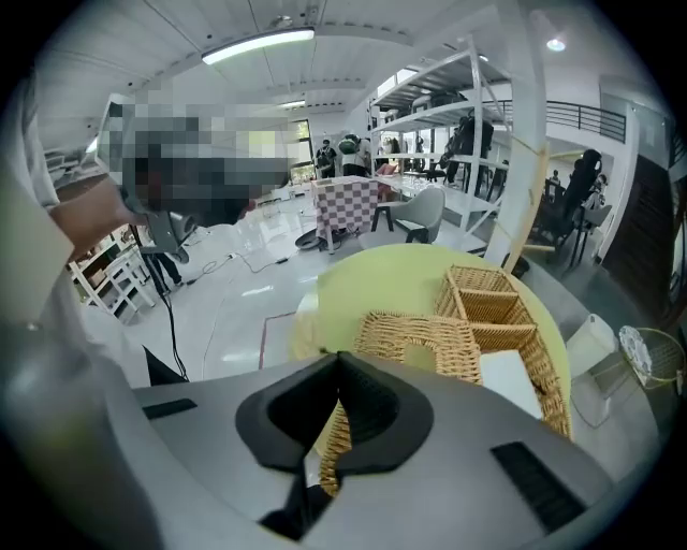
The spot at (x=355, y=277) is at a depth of 39.7 centimeters.
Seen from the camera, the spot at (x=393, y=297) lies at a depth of 33.8 centimeters.
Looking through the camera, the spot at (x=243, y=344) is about 109.2 centimeters away.
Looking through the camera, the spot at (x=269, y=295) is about 148.0 centimeters away.
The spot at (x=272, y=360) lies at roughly 100.1 centimeters from the camera.
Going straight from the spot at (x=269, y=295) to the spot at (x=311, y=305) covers 131.2 centimeters.
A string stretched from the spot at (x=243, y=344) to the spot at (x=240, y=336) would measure 7.9 centimeters.
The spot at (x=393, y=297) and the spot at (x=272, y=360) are 105.2 centimeters apart.
